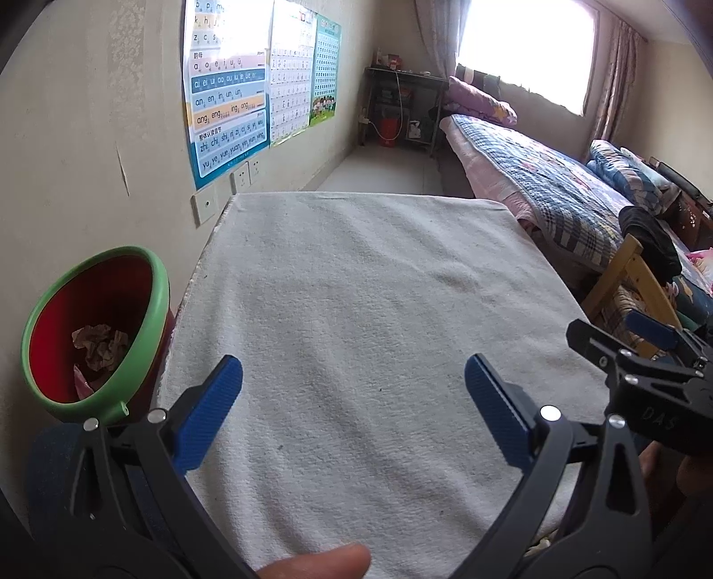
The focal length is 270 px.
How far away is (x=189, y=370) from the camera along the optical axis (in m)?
0.205

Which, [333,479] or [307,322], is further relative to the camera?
[307,322]

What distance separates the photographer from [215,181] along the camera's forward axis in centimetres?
64.7

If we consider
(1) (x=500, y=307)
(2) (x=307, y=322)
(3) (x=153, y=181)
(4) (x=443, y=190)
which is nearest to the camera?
(2) (x=307, y=322)

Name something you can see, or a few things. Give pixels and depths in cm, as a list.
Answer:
- white cloth-covered table [357, 285]: 30.9 cm

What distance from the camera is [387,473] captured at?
166mm

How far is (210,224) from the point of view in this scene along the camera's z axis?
2.216 ft

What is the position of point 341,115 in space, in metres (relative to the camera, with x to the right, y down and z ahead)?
(-0.086, -1.071, 1.551)

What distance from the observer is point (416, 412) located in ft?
0.676

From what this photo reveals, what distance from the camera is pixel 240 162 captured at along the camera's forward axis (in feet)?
2.387

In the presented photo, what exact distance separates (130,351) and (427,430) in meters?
0.265

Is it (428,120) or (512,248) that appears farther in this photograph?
(428,120)

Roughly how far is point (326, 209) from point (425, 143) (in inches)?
86.53

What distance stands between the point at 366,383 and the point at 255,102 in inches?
33.43

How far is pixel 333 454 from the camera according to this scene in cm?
17.5

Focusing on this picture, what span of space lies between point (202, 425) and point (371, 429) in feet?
0.508

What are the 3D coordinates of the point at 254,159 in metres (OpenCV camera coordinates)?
(-0.330, -0.400, 0.798)

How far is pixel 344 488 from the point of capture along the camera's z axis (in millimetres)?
155
